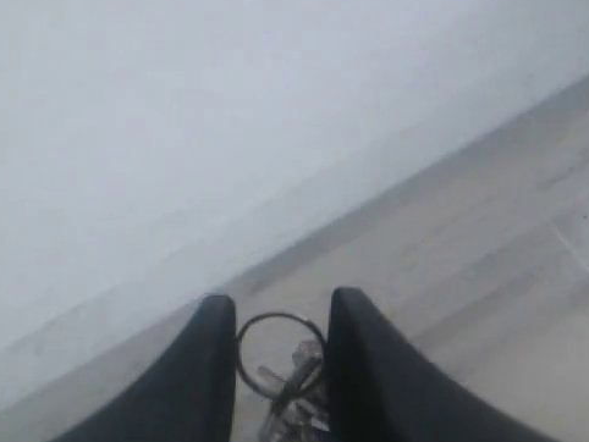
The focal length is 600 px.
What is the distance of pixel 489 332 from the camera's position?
1.290 ft

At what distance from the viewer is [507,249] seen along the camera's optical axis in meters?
0.342

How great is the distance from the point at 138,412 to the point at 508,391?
34.4cm

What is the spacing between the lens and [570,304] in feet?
1.291

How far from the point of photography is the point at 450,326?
38.4cm

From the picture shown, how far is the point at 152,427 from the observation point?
7.2 cm

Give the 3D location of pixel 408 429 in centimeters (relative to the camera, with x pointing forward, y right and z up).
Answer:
(7.2, 1.3, -2.4)

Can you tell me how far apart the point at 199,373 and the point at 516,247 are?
0.965ft

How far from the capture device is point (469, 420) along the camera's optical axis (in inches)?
2.92

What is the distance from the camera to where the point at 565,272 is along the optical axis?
404mm

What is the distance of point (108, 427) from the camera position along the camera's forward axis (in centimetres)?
7.3

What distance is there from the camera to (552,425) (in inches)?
14.30

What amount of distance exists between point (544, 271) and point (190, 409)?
1.229ft

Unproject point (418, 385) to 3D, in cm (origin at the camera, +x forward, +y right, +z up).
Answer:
(8.3, 1.7, -2.2)

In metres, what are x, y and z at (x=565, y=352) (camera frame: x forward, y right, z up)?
(0.381, 0.166, -0.080)
